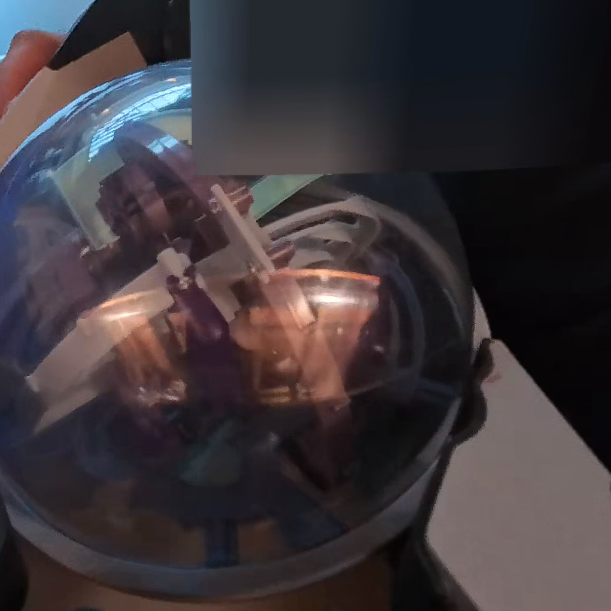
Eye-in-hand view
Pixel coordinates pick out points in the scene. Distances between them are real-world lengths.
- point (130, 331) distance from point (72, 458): 31 mm
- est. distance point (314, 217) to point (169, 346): 45 mm
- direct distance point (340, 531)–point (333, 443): 21 mm
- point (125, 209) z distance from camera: 108 mm
